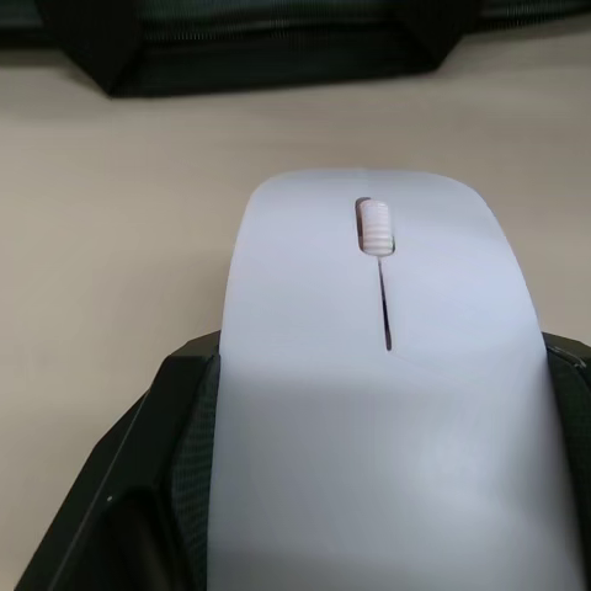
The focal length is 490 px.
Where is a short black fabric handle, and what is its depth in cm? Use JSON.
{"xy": [100, 33], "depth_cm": 17.4}
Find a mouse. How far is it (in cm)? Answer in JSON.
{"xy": [390, 458], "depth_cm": 7.1}
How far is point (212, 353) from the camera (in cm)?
7.9
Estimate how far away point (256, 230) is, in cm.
9.6
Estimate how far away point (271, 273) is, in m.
0.09
